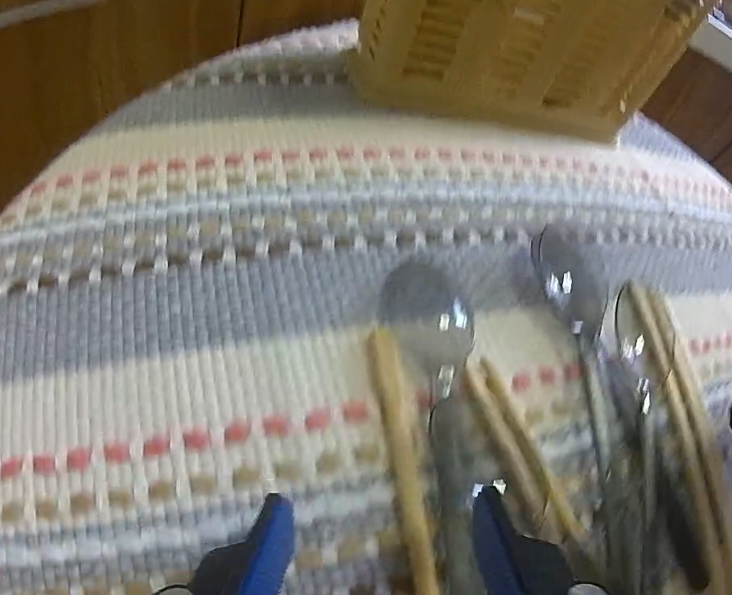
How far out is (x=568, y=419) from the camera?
173 mm

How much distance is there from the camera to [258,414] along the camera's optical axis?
0.490 feet

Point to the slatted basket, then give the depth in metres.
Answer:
(516, 35), 0.226 metres

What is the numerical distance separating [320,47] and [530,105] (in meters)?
0.134

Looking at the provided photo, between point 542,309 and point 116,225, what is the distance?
0.178 metres

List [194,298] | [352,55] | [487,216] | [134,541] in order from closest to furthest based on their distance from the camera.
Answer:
[134,541], [194,298], [487,216], [352,55]

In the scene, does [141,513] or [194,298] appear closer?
[141,513]

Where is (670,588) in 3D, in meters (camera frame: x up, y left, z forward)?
(-0.107, -0.118, 0.139)

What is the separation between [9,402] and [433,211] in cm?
18.6

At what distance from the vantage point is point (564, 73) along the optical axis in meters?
0.249

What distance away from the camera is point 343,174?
0.721ft

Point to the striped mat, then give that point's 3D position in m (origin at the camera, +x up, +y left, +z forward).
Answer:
[106,373], at (-0.022, 0.086, 0.146)

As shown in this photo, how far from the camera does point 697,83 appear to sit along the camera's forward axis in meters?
0.545

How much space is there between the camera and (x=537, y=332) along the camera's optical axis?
0.631 feet

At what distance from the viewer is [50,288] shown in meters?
0.158

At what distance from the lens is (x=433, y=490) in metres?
0.146

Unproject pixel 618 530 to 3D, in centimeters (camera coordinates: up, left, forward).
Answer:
(-8.2, -9.3, 14.9)

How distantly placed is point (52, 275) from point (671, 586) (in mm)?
267

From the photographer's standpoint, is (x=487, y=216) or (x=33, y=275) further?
(x=487, y=216)
